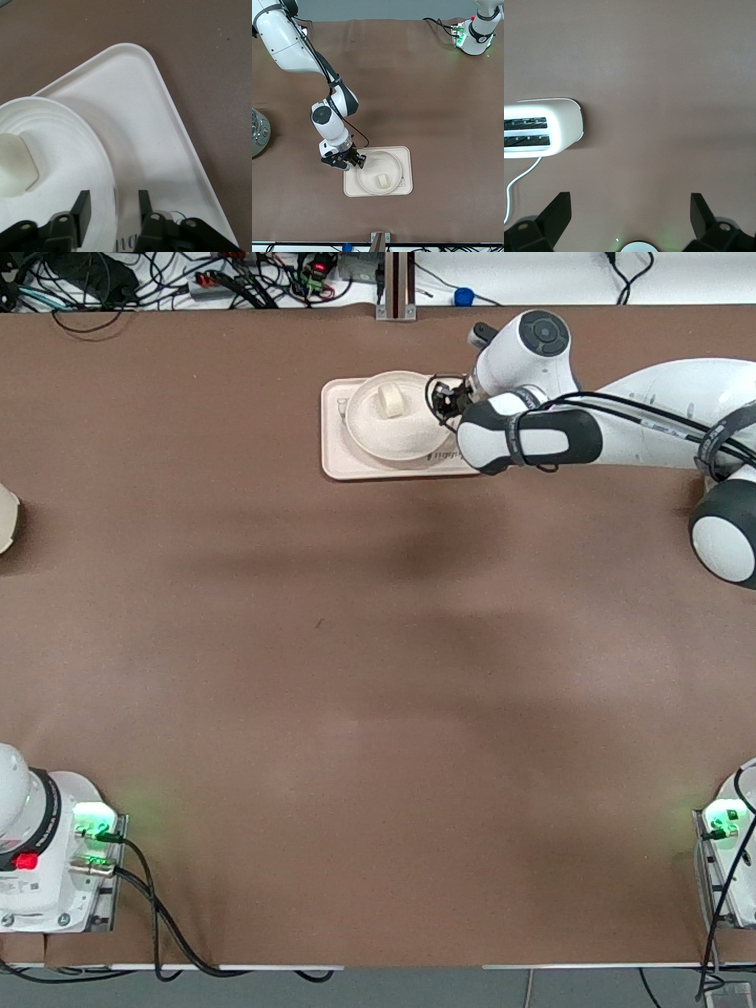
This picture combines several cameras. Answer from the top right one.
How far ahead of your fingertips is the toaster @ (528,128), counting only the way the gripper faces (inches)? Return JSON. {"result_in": 12.9}
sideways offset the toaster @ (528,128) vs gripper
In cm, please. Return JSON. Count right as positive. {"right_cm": -26.6}
